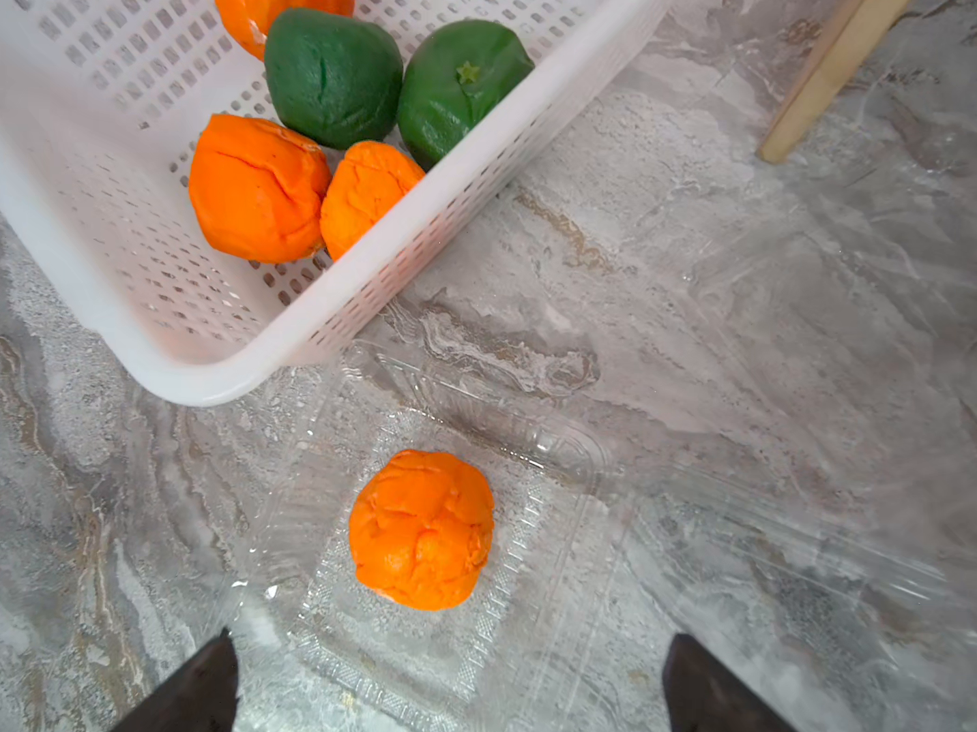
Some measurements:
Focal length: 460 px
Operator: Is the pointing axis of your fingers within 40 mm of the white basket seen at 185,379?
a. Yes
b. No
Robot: b
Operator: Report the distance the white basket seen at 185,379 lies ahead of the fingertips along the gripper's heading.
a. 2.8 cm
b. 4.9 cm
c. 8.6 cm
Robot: c
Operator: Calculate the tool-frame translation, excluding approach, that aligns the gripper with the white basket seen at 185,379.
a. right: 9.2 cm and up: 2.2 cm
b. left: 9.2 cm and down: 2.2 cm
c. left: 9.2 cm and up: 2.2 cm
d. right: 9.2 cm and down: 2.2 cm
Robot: c
